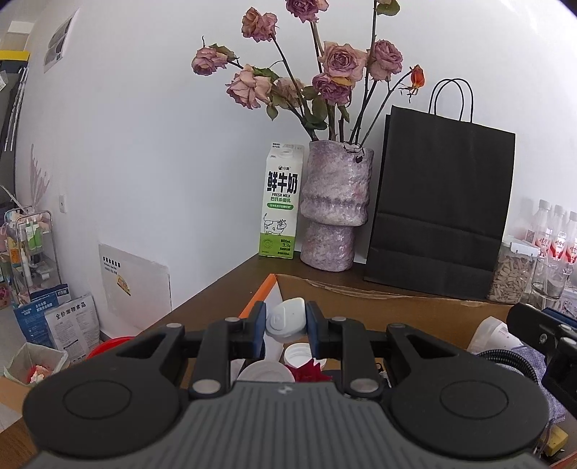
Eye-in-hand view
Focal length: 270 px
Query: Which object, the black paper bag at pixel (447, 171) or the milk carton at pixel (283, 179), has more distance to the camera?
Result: milk carton
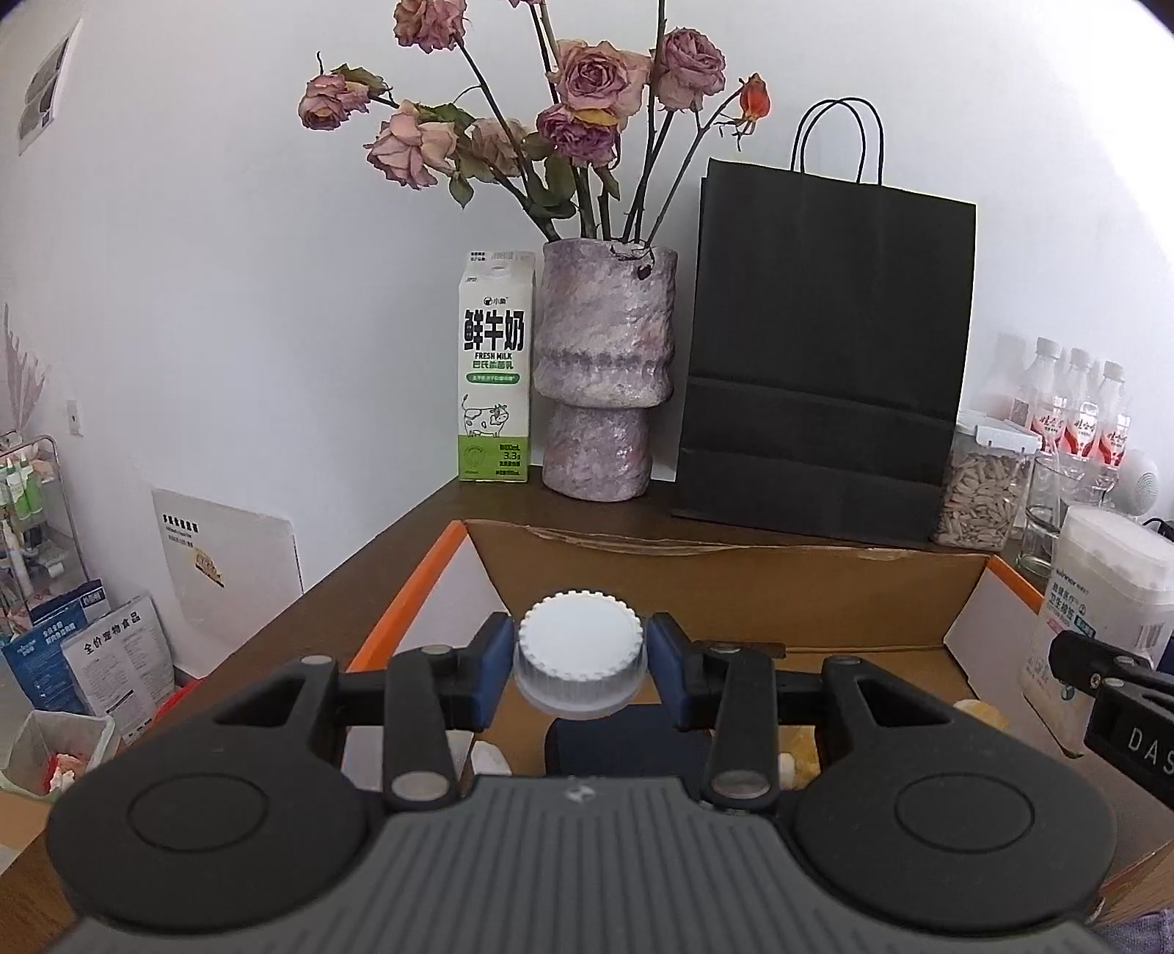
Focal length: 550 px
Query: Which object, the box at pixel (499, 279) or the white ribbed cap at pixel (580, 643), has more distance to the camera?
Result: box
